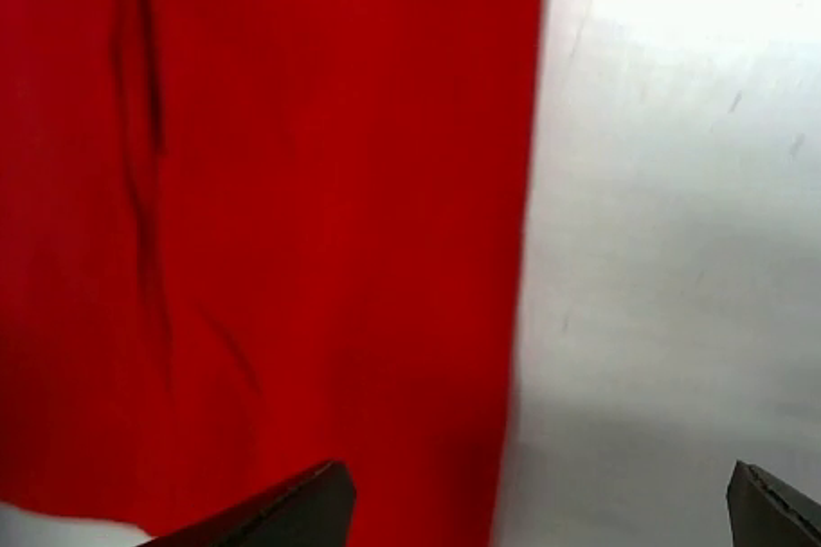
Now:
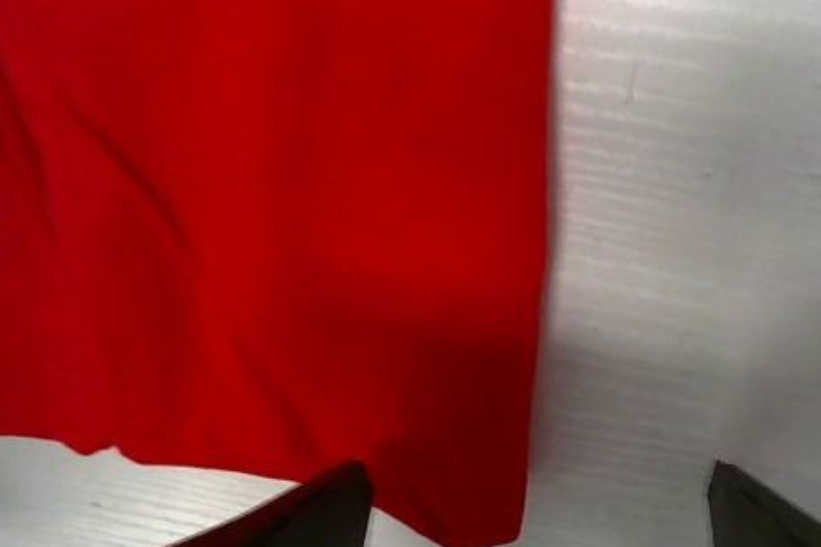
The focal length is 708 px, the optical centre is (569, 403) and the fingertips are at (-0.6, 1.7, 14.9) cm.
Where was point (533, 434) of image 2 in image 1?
[495, 523]
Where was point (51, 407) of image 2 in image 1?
[133, 501]
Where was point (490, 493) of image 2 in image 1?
out of view
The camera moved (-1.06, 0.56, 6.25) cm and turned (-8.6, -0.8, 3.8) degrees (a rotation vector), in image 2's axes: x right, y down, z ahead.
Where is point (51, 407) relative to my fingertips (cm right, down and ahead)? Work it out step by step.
Same point in image 1: (133, 501)
Lens distortion: small
With the camera's turn undone = (133, 501) rotated by (8.6, 0.8, -3.8) degrees = (156, 422)
Parallax in x = 156 - 51 = 105 px
Pixels from centre = 156 - 569 = -413 px
Depth = (focal length · move right - pixels from centre · move ahead) / parallax = (708 · (-1.06) - (-413) · 6.25) / 105 = (-750.48 - (-2581.25)) / 105 = 1830.77 / 105 = 17.4 cm
Right of the camera ≈ -12.9 cm
Down from the camera ≈ 0.1 cm
Offset = (right, down, depth) - fingertips = (-12.9, 0.1, 17.4) - (-0.6, 1.7, 14.9) = (-12.3, -1.6, 2.5) cm
Between the fingers? no
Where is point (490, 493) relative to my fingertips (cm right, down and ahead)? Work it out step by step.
Same point in image 1: out of view, so can't triangulate
Depth ≈ 16.5 cm
Right of the camera = (x - centre x) · depth / focal length = (490 - 569) · 16.5 / 708 = -1.8 cm
Down from the camera = (y - centre y) · depth / focal length = (493 - 403) · 16.5 / 708 = 2.1 cm
Offset = (right, down, depth) - fingertips = (-1.8, 2.1, 16.5) - (-0.6, 1.7, 14.9) = (-1.2, 0.4, 1.6) cm
Between the fingers? maybe
